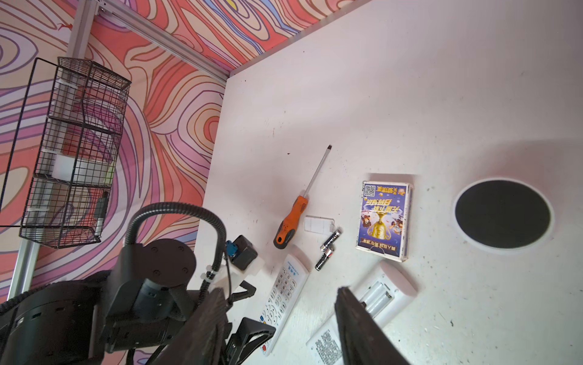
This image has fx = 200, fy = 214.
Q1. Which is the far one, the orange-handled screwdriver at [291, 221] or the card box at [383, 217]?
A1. the orange-handled screwdriver

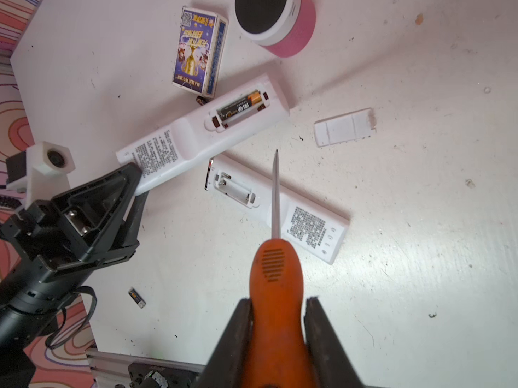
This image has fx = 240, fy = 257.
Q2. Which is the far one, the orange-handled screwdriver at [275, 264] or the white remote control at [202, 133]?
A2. the white remote control

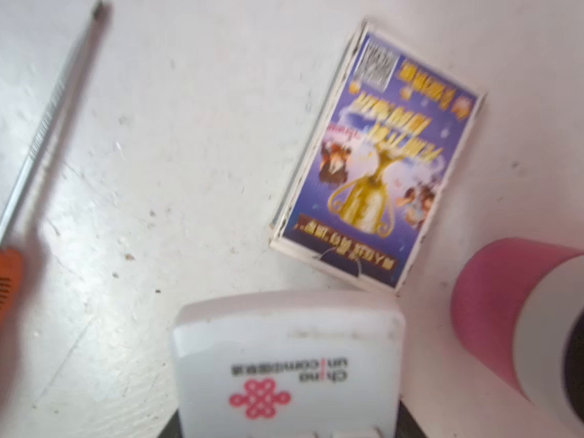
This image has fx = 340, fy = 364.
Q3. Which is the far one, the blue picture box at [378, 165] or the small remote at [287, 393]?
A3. the blue picture box

